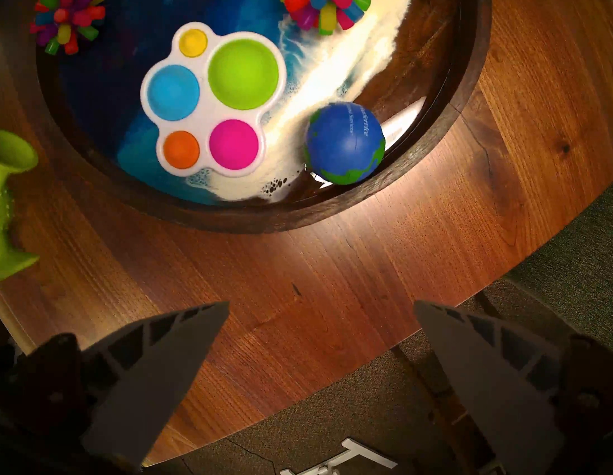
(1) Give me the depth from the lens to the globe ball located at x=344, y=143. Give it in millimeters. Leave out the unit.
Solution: 186
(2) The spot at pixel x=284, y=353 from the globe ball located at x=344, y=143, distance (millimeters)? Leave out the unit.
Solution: 249
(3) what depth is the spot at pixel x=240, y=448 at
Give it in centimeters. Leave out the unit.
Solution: 135.3
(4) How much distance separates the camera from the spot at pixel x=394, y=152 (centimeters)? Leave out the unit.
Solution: 23.6
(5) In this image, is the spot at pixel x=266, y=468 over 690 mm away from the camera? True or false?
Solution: True
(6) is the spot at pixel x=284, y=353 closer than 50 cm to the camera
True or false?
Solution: True
